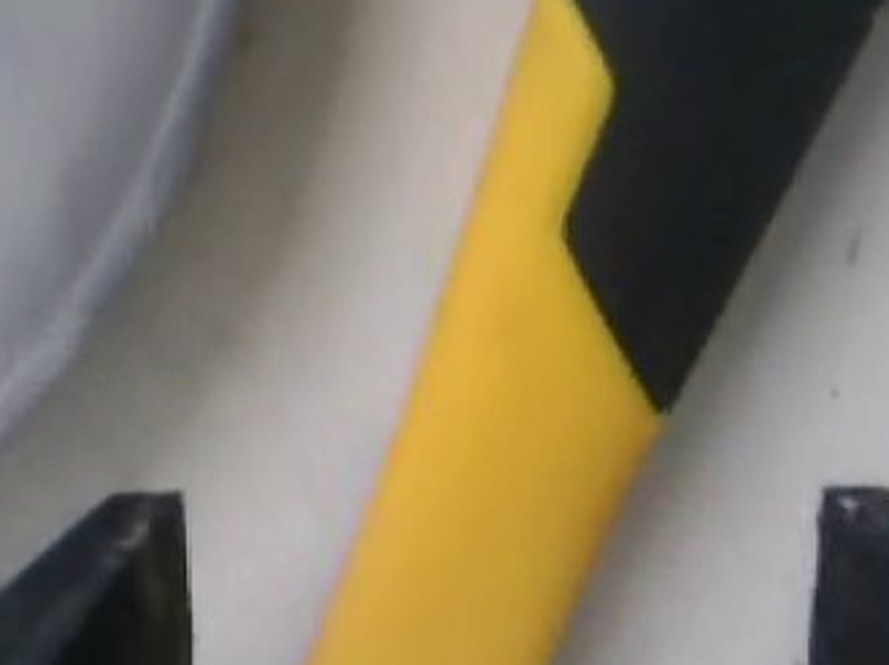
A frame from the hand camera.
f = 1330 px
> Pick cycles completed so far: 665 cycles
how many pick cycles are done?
665 cycles
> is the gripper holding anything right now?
No, nothing between the fingers looks gripped
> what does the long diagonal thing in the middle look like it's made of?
Plastic or rubber, by the look of it
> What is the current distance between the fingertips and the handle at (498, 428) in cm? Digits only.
1.9
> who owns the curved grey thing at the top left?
Can't tell from a photo
